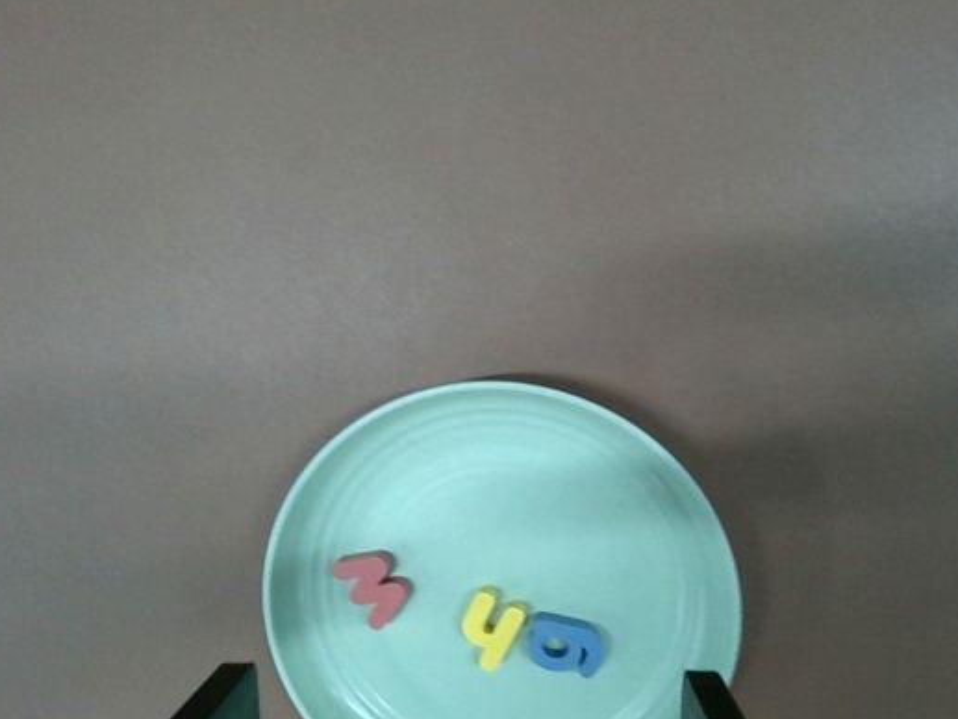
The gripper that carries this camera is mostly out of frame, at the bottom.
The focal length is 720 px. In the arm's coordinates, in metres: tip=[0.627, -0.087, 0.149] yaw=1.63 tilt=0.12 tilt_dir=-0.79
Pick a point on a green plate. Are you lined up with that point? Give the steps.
Green plate: pixel (660, 519)
Going straight down, the gripper lands at: (523, 520)
Error right in the picture ≈ 0.058 m
Error up in the picture ≈ 0.002 m
Picture right, in the arm's axes = (cos(yaw), sin(yaw)) = (cos(1.63), sin(1.63)) = (-0.059, 0.998)
Picture up, in the arm's axes = (-sin(yaw), cos(yaw)) = (-0.998, -0.059)
Move = error right × picture right + error up × picture up = 0.058 × (-0.059, 0.998) + 0.002 × (-0.998, -0.059) = (-0.005, 0.058) m
Goal = tip + move = (0.627, -0.087) + (-0.005, 0.058) = (0.622, -0.029) m
Distance to move = √((-0.005)² + 0.058²) = 0.058 m
Lined up (within 0.02 m)? 0.058 ≥ 0.02, so no
